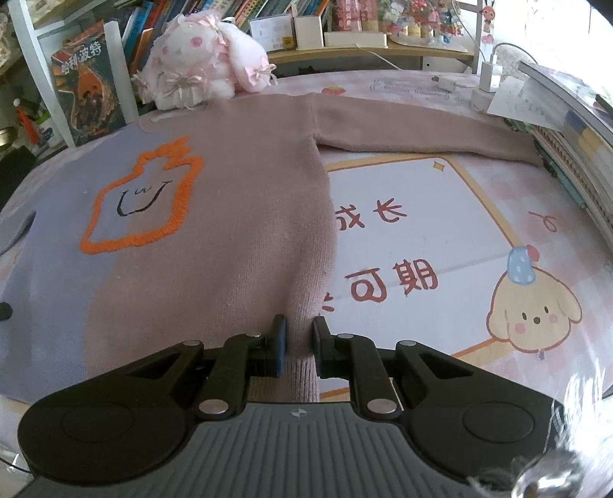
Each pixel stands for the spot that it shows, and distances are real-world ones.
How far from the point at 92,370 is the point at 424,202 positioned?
28.5 centimetres

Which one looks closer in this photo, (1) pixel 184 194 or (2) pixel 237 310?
(2) pixel 237 310

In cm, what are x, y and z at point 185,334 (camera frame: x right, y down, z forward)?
(-6.4, 4.6, 15.3)

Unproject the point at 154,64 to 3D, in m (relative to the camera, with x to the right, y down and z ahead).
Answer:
(-0.250, -0.338, 0.377)

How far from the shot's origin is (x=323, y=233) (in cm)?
20.4

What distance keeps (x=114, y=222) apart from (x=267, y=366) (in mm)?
255

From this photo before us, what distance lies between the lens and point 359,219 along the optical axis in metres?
0.222

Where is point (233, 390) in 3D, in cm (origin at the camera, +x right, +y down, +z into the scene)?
(-1.5, 3.3, 6.3)

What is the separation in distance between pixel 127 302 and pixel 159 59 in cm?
43.4

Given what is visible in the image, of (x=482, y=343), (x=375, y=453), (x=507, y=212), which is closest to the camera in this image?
(x=375, y=453)

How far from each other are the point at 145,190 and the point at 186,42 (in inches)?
10.62

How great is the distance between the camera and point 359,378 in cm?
6.8

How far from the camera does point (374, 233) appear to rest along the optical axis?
211 millimetres

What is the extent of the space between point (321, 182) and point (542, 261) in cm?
20.7

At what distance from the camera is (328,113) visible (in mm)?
317

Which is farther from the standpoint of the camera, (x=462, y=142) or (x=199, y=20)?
(x=199, y=20)

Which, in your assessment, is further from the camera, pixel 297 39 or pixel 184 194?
pixel 297 39

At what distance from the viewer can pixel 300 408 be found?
5.6cm

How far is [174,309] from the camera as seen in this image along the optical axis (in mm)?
166

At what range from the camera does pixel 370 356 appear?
0.264 feet

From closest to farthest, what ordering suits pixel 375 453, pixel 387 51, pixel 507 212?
pixel 375 453, pixel 507 212, pixel 387 51

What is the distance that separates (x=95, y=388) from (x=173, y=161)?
0.994 feet

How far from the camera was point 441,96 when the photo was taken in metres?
0.365
